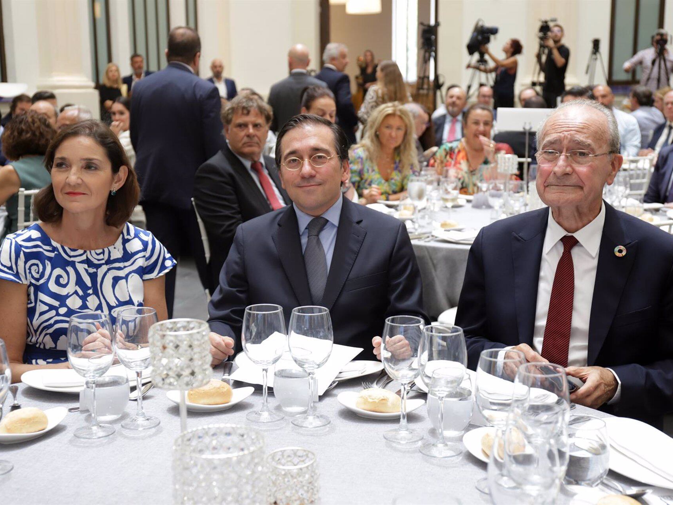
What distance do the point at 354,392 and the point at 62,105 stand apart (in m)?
7.36

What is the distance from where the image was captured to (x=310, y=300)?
2114 mm

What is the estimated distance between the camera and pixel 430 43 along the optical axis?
12.2 metres

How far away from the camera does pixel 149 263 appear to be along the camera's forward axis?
2.22 m

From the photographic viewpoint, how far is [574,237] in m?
1.91

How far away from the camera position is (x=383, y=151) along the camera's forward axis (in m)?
4.77

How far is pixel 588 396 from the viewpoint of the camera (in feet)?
5.33

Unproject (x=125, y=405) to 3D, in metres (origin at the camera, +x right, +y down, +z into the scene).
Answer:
(-0.40, 0.29, 1.45)

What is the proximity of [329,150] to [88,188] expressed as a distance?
0.70 meters

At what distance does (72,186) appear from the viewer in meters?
2.12

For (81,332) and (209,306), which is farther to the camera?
(209,306)

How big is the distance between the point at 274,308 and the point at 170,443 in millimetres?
325

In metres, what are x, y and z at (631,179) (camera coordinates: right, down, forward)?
(2.29, -0.57, 5.84)

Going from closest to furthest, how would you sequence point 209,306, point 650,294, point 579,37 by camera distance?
point 650,294 → point 209,306 → point 579,37

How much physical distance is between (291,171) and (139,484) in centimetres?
121

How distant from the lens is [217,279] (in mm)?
3733

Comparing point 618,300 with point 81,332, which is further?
point 618,300

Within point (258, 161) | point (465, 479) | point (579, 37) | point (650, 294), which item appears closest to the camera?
point (465, 479)

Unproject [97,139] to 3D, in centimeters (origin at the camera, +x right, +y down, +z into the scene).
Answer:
(-70, -33, 221)

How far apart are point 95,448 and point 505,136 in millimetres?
5554

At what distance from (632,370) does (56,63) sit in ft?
26.9

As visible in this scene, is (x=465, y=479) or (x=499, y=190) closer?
(x=465, y=479)

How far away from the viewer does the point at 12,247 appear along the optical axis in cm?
203
